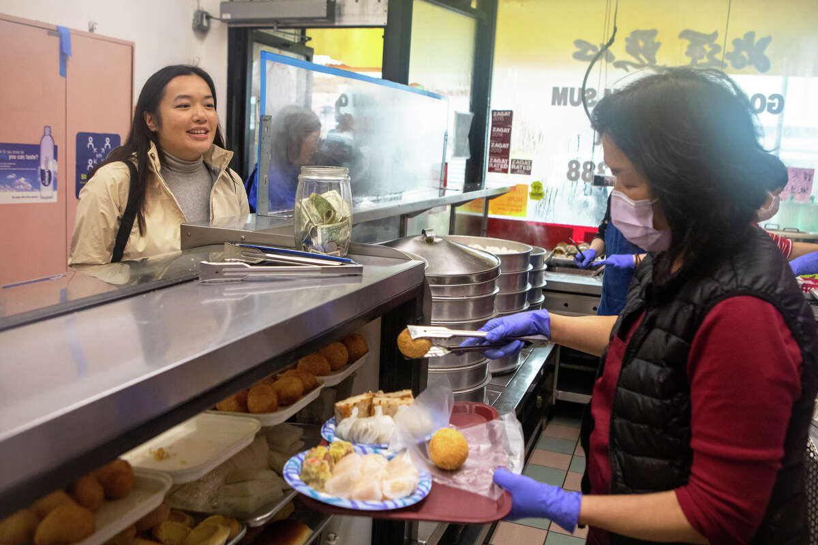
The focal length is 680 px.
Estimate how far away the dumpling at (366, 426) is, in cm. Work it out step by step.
Endpoints: (348, 427), (394, 427)
Physical span ≈ 9.2 cm
Apparent span = 394 - 348 = 46 px
Depth = focal length · physical span / apparent span = 680 · 9.2 / 46 = 136.0 cm
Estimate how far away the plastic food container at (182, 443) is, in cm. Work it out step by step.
Endpoints: (122, 457), (260, 424)
Physical span ≈ 24.3 cm
Apparent span = √((260 - 122)² + (457 - 424)²) = 142 px
Depth = focal length · physical span / apparent span = 680 · 24.3 / 142 = 116.4 cm
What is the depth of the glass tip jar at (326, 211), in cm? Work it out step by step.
Endpoints: (324, 166), (321, 253)
Physical span ≈ 21.5 cm
Apparent span = √((324 - 321)² + (253 - 166)²) = 87 px
Depth = focal length · physical span / apparent span = 680 · 21.5 / 87 = 168.0 cm
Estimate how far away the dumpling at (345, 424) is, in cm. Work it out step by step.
Endpoints: (355, 407), (344, 440)
Physical span ≈ 7.1 cm
Apparent span = √((355 - 344)² + (440 - 407)²) = 35 px
Depth = focal length · physical span / apparent span = 680 · 7.1 / 35 = 137.9 cm
